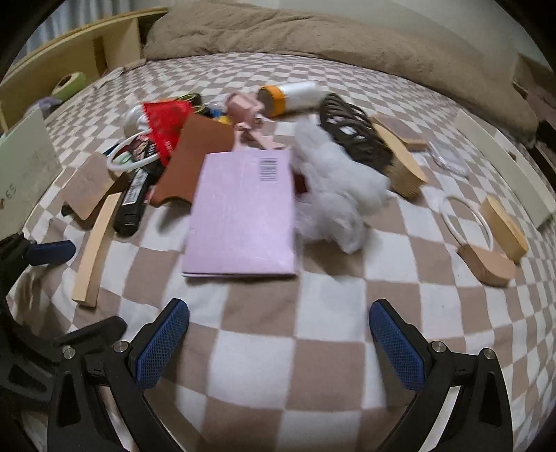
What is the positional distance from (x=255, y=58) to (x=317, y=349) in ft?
2.359

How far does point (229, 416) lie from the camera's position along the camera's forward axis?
74 mm

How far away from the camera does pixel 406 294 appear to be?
0.114 meters

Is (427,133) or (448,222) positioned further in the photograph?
(427,133)

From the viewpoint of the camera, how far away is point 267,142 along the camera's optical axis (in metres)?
0.181

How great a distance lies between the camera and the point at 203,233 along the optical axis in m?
0.121

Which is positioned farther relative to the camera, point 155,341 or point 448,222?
point 448,222

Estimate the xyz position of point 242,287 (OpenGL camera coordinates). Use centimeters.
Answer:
(-2.0, -2.6, -11.5)

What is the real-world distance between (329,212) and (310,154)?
0.040 metres

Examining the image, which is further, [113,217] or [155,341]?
[113,217]

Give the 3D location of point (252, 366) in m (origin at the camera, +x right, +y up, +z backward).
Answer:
(-0.013, -0.062, -0.090)

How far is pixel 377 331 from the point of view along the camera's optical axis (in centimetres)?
9.5

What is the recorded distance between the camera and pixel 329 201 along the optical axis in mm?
103

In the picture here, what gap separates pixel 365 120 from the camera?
0.535 feet

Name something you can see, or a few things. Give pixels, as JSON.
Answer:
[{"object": "long cream tray", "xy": [507, 163]}]

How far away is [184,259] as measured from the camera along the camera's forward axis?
4.52 inches

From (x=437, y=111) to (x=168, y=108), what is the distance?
58.2cm

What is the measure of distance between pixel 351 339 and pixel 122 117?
46.5 cm
